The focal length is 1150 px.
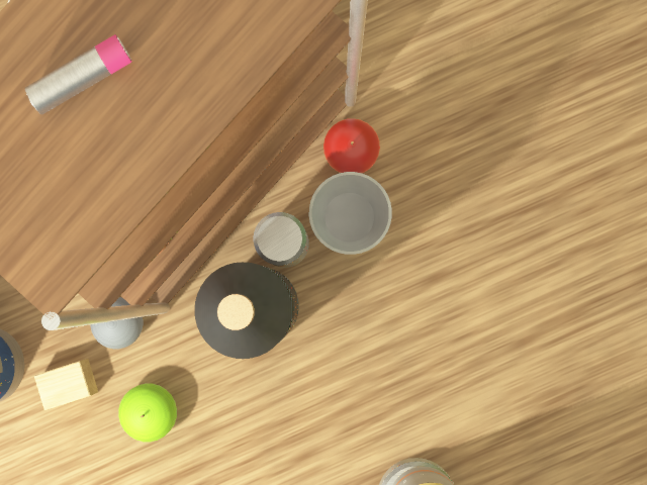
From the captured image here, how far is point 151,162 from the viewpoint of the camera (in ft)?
2.505

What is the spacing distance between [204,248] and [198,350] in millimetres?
114

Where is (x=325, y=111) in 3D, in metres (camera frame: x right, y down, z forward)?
(0.002, -0.145, 1.275)

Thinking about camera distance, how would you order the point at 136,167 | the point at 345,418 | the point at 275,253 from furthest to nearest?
1. the point at 345,418
2. the point at 275,253
3. the point at 136,167

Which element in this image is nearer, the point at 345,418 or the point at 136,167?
the point at 136,167

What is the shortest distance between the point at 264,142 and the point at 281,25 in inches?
13.46

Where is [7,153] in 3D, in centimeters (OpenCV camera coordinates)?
(-21.2, -6.0, 76.5)

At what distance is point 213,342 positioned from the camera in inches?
40.44

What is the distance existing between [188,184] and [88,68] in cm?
20.3

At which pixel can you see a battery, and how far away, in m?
(78, 75), 0.745 m

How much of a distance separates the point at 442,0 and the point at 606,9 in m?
0.181

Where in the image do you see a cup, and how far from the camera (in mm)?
[350, 212], 1272 mm

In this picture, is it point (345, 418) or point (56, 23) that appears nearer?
point (56, 23)

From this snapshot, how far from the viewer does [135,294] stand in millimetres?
1099

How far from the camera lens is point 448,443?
4.149 feet

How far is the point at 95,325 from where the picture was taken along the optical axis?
1.223m

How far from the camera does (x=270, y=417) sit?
1.267 m

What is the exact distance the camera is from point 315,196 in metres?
1.201

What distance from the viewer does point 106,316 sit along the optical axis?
0.918 m
